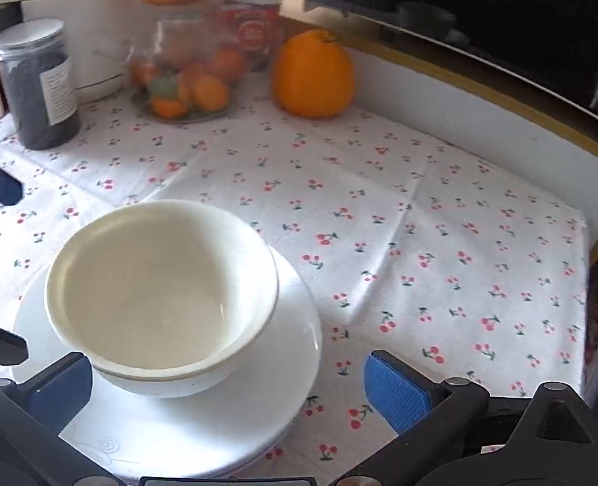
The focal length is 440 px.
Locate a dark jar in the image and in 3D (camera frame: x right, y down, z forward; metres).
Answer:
(38, 86), at (-0.236, -0.148, 0.347)

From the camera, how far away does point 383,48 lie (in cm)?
49.7

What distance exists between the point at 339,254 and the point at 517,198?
0.24 m

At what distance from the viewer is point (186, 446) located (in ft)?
0.62

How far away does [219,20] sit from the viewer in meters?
0.41

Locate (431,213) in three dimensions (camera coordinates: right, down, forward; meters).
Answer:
(0.125, -0.027, 0.408)

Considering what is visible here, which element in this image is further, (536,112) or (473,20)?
(536,112)

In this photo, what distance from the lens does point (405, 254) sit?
1.208 ft

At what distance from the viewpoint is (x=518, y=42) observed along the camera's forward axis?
1.247ft

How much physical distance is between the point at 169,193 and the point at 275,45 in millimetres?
276

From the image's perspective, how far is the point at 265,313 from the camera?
17.9cm

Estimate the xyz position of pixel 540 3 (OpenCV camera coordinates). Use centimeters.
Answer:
(24.4, -22.8, 34.5)

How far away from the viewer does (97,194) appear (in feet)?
1.17

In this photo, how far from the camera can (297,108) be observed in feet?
1.55

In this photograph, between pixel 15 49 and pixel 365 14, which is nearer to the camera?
pixel 15 49

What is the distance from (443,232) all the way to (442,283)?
2.44 inches

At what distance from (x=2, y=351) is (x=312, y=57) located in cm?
39.9
